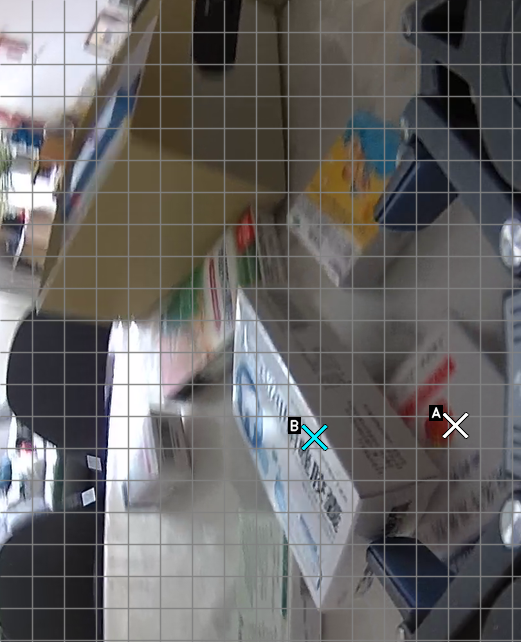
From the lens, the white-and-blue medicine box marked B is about 0.143 m away.
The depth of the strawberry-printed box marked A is 0.148 m.
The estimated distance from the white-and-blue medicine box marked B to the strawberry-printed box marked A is 0.049 m.
